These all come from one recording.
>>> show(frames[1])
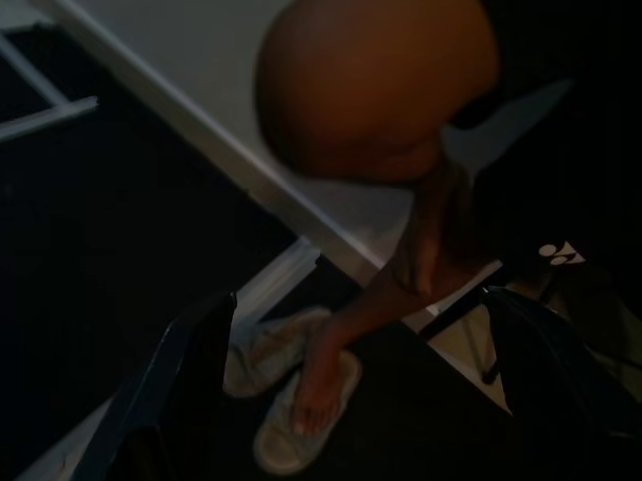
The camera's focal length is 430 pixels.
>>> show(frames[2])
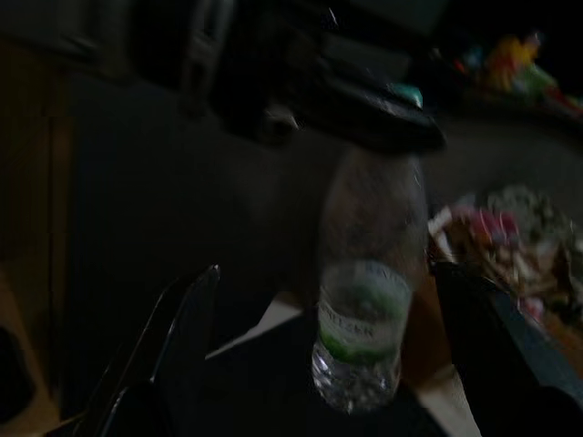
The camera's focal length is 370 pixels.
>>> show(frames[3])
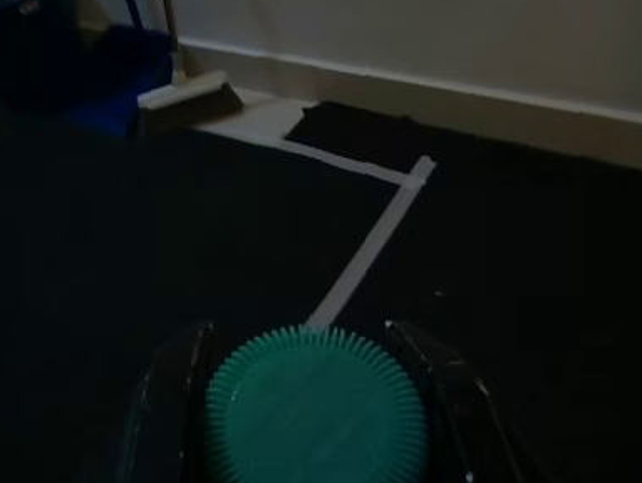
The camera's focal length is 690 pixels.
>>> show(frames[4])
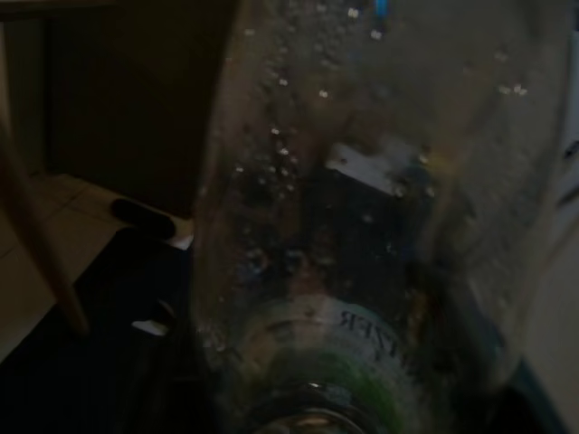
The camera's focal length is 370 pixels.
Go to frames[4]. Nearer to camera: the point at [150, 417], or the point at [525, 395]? the point at [525, 395]
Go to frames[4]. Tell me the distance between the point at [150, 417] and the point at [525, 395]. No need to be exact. approx. 12 cm
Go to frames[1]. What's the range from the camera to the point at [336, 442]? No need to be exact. approx. 84 cm
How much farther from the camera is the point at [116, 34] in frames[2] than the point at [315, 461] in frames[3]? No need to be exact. 7 cm
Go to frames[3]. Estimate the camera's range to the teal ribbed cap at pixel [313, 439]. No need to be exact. approx. 8 cm
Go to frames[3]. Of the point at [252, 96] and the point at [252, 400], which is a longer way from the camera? the point at [252, 96]
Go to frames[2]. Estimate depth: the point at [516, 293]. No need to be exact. approx. 100 cm
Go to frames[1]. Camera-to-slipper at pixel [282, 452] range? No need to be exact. approx. 77 cm
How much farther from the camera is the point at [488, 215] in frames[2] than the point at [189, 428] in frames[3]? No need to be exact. 100 cm
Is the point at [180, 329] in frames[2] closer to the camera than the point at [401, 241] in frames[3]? yes
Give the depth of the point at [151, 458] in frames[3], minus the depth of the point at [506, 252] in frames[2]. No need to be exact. -102 cm
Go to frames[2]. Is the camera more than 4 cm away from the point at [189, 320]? yes
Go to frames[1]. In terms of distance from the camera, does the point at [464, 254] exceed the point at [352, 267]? no
